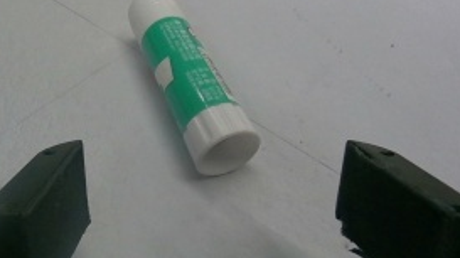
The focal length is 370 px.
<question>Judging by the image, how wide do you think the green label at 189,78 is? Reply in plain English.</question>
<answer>Probably around 0.02 m.</answer>
